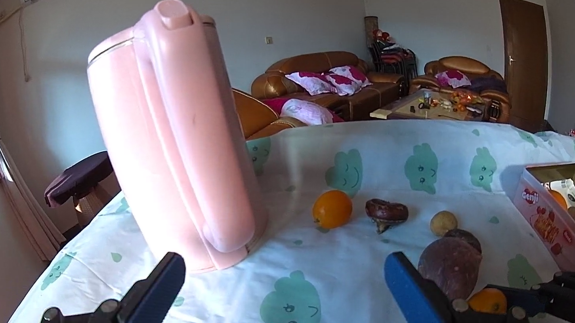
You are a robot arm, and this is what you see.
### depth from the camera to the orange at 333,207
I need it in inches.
8.9 in.

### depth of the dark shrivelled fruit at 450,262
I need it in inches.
4.7 in.

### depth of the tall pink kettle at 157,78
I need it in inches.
3.8 in.

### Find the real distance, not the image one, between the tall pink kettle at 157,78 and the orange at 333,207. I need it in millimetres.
183 mm.

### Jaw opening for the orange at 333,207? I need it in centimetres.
4.0 cm.

